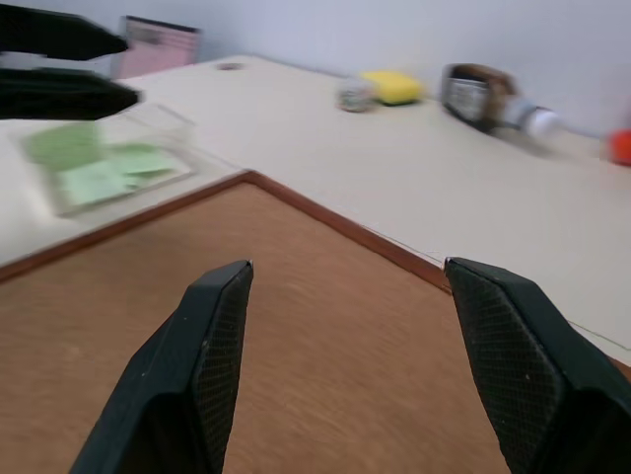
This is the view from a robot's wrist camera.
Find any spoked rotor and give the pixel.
I can't spot any spoked rotor.
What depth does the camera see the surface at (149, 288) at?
The depth is 25.4 cm.
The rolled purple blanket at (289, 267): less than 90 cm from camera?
I can't answer that: there isn't a rolled purple blanket in the photo.
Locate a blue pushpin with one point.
The camera can't see the blue pushpin from here.
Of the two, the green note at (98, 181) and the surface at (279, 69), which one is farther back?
The surface at (279, 69) lies farther out.
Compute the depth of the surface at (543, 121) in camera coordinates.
It's roughly 44.0 cm from the lens.
